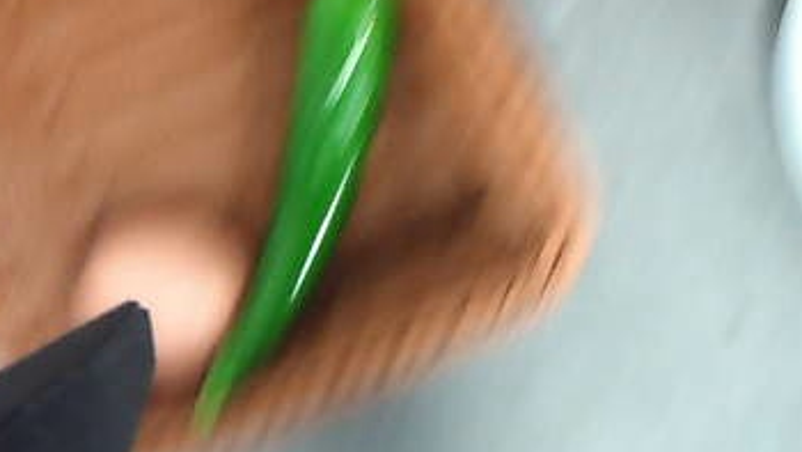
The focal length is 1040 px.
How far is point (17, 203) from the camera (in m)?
0.358
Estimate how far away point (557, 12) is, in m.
0.398
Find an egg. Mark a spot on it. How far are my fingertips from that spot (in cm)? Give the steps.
Where the fingertips would meet: pixel (550, 324), depth ~ 12.3 cm
Egg: pixel (175, 258), depth ~ 35.1 cm
Forward = object depth - fingertip depth = 35.1 - 12.3 = 22.8 cm
Right of the fingertips ~ -12.4 cm
Down from the fingertips ~ 3.2 cm
Total distance = sqrt(forward**2 + right**2 + down**2) = sqrt(22.8**2 + (-12.4)**2 + 3.2**2) = 26.2 cm
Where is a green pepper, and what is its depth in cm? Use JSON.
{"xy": [349, 37], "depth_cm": 35.5}
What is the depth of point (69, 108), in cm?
38.9
